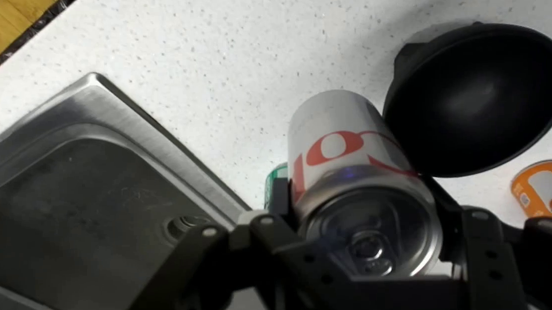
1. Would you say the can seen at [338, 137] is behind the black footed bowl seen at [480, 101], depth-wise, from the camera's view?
no
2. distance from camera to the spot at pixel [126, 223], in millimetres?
Depth: 635 millimetres.
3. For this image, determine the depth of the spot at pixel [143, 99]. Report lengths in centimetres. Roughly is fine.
It's roughly 32 centimetres from the lens.
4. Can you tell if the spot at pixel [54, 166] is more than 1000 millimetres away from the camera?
no
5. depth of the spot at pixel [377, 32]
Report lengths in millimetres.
Estimated at 276 millimetres.
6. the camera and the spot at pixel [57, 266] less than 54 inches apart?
yes
